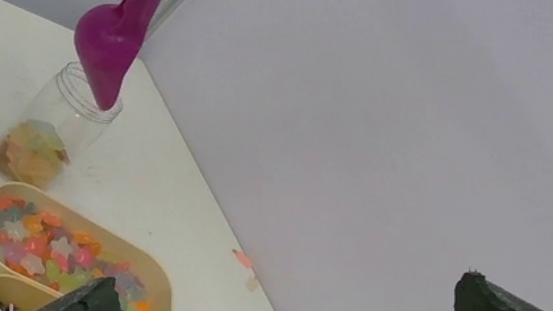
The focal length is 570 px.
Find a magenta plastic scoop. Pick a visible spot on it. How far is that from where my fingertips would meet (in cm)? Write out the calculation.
Where the fingertips would meet: pixel (285, 289), depth ≈ 14.9 cm
Magenta plastic scoop: pixel (109, 37), depth ≈ 43.2 cm
Ahead = object depth − fingertip depth = 43.2 − 14.9 = 28.3 cm
Right of the fingertips ≈ -13.7 cm
Down from the fingertips ≈ -15.8 cm
Total distance = √(ahead² + right² + down²) = √(28.3² + (-13.7)² + (-15.8)²) = 35.2 cm
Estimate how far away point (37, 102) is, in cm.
51.0
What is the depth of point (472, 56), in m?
0.673
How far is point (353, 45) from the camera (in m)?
0.753
